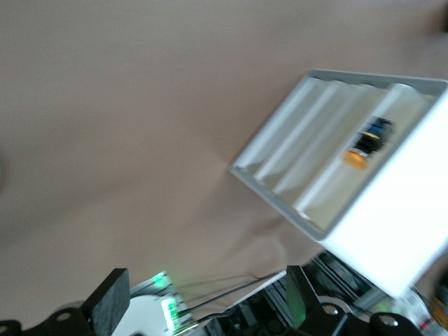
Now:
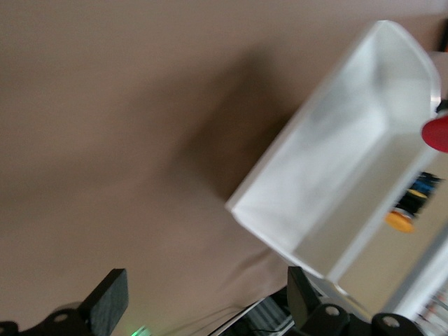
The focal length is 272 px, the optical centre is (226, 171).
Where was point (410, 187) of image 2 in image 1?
[366, 130]
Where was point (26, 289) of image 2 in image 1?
[77, 210]
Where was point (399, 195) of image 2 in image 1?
[355, 138]
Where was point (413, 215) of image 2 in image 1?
[368, 154]
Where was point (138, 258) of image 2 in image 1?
[157, 204]
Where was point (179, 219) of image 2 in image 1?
[189, 174]
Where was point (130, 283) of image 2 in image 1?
[151, 226]
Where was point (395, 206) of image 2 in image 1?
[353, 146]
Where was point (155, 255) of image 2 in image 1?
[170, 204]
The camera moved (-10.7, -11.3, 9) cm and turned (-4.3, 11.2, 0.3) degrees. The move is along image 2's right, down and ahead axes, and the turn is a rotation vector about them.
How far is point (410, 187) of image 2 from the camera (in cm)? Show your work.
Match in image 1: (366, 130)
Lens distortion: small
With the camera's turn undone = (366, 130) rotated by (4.3, -11.2, -0.3) degrees = (305, 112)
Parallax in x = 305 − 410 = -105 px
Pixels from centre = 305 − 226 = 79 px
Depth = (focal length × move right − pixels from centre × move ahead) ÷ parallax = (272 × (-10.7) − 79 × 9) ÷ (-105) = (-2910.4 − 711) ÷ (-105) = -3621.4 ÷ (-105) = 34.5 cm
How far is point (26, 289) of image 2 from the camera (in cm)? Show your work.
Match in image 1: (77, 210)
Lens distortion: small
With the camera's turn undone = (77, 210) rotated by (4.3, -11.2, -0.3) degrees = (0, 194)
Parallax in y = 194 − 289 = -95 px
Pixels from centre = 194 − 171 = 23 px
Depth = (focal length × move down − pixels from centre × move ahead) ÷ parallax = (272 × (-11.3) − 23 × 9) ÷ (-95) = (-3073.6 − 207) ÷ (-95) = -3280.6 ÷ (-95) = 34.5 cm
